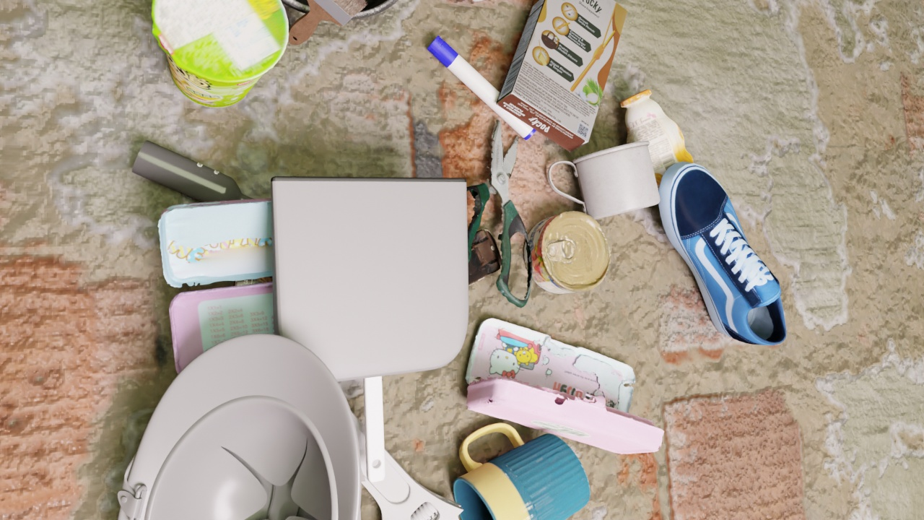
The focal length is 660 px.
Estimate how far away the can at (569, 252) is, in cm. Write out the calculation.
Edge pixels: (569, 211), (569, 293)
Physical size: about 8.7 cm
Size in the image = 293 - 211 = 82 px
Depth = focal length * physical size / size in the image = 660 * 8.7 / 82 = 70.0 cm
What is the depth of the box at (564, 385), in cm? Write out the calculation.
Edge pixels: (465, 372), (663, 431)
Physical size: about 21.0 cm
Size in the image = sqrt((663 - 465)^2 + (431 - 372)^2) = 207 px
Depth = focal length * physical size / size in the image = 660 * 21.0 / 207 = 67.0 cm
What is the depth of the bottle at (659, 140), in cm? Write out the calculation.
Edge pixels: (638, 93), (691, 162)
Physical size: about 10.0 cm
Size in the image = sqrt((691 - 638)^2 + (162 - 93)^2) = 87 px
Depth = focal length * physical size / size in the image = 660 * 10.0 / 87 = 75.9 cm
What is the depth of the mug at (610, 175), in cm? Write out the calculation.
Edge pixels: (552, 189), (653, 165)
Physical size: about 11.2 cm
Size in the image = sqrt((653 - 552)^2 + (189 - 165)^2) = 104 px
Depth = focal length * physical size / size in the image = 660 * 11.2 / 104 = 71.1 cm
